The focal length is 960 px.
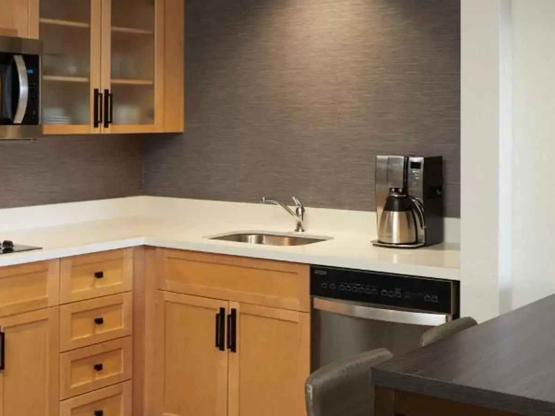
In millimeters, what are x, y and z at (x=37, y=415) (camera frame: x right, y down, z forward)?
(-961, 835, 3845)

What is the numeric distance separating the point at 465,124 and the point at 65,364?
1914 millimetres

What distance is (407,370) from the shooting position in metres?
2.10

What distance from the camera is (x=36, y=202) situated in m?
4.57

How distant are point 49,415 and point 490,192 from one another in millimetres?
1992

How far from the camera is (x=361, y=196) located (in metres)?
4.40

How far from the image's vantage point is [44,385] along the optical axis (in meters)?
3.88

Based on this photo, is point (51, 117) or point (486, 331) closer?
point (486, 331)

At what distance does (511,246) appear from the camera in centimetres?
330

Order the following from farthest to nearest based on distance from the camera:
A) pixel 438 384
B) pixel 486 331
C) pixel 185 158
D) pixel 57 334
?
pixel 185 158 → pixel 57 334 → pixel 486 331 → pixel 438 384

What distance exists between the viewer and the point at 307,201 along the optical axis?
4.58m

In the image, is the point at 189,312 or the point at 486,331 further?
the point at 189,312

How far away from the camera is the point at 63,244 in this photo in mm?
4073

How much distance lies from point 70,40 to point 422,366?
275 centimetres

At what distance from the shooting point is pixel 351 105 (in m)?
4.41

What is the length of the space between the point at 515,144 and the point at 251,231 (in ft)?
5.63

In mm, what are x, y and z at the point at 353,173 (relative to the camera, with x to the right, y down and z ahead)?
(351, -159, 4412)

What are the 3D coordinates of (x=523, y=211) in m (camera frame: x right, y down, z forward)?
(0.84, 0.01, 3.27)

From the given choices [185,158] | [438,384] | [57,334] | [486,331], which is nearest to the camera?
[438,384]

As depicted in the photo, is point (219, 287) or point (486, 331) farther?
point (219, 287)

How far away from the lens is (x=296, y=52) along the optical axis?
458 centimetres

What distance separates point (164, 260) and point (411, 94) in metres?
1.31

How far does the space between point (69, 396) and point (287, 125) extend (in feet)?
5.35
